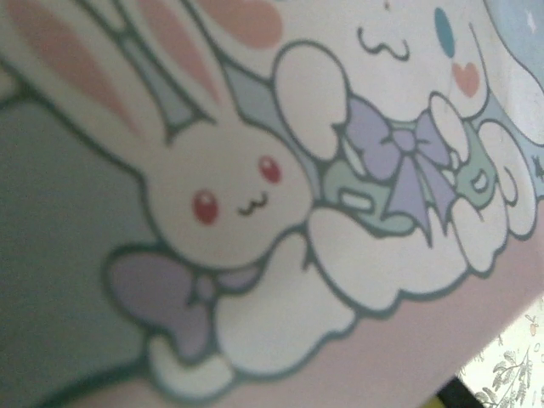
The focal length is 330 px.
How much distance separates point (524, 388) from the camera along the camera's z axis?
0.685 feet

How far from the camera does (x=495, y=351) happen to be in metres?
0.196

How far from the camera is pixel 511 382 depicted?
0.200 meters

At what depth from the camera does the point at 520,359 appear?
0.213 m
